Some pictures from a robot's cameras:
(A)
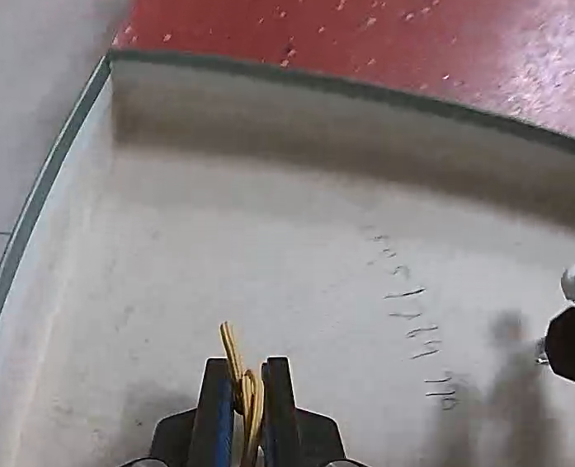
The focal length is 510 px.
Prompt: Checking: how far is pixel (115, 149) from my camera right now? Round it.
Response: roughly 7 inches

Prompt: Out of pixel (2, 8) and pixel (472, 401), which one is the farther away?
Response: pixel (2, 8)

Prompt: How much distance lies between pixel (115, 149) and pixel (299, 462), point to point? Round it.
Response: roughly 5 inches

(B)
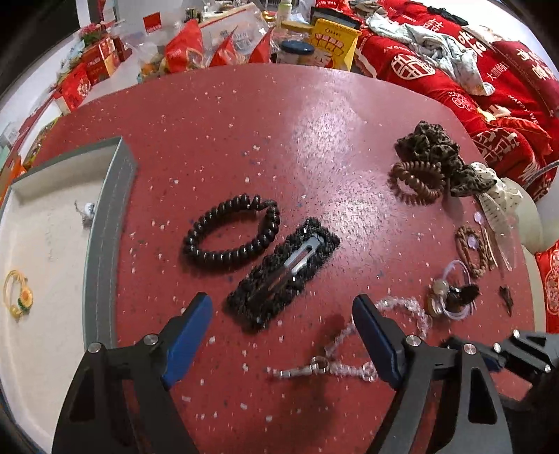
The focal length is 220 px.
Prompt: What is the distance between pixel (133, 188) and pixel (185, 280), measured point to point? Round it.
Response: roughly 4 inches

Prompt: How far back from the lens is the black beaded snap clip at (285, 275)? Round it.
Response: roughly 5 inches

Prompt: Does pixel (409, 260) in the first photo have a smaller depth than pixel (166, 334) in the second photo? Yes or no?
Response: no

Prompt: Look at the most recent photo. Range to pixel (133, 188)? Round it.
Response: roughly 5 inches

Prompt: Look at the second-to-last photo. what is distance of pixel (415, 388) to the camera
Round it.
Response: roughly 6 inches

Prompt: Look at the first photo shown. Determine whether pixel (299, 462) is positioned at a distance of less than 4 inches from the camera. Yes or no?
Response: yes

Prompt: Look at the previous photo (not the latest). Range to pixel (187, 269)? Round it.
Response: roughly 6 inches

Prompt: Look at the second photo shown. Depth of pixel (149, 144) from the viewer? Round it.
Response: roughly 6 inches

